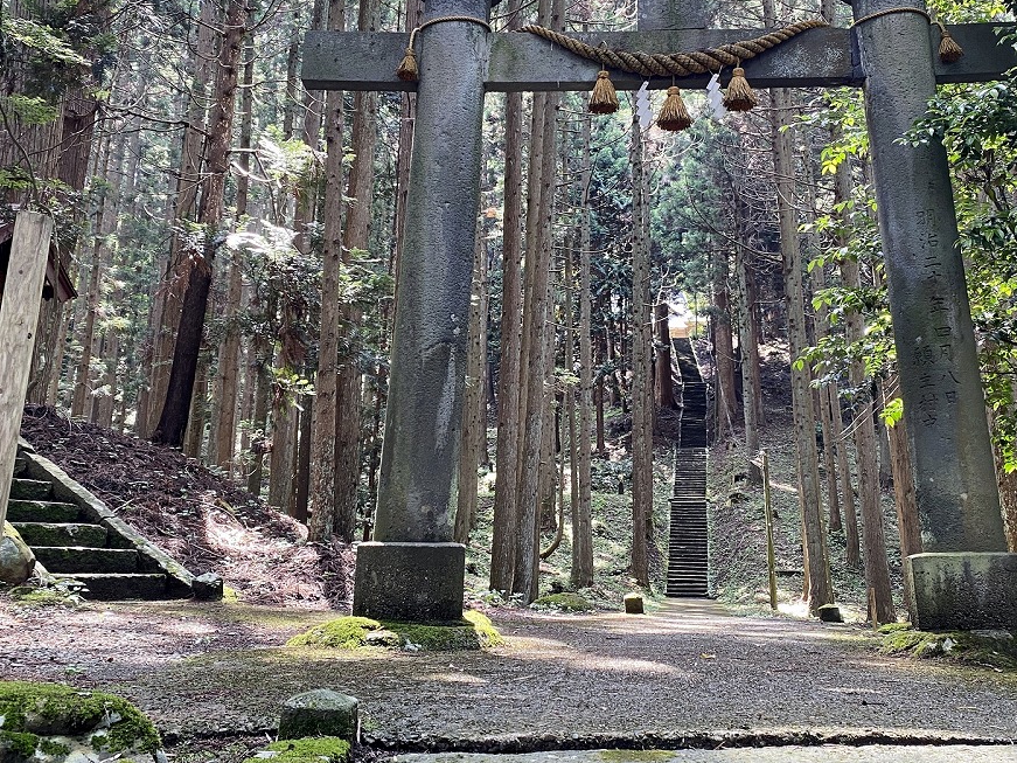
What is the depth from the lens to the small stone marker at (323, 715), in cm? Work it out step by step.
Opposite edges: (280, 713), (359, 716)
Real span across the view ≈ 23.0 cm
Apparent span = √((359 - 280)² + (716 - 713)²) = 79 px
Focal length ≈ 860 px
Depth = focal length × real span / apparent span = 860 × 23.0 / 79 = 250.4 cm
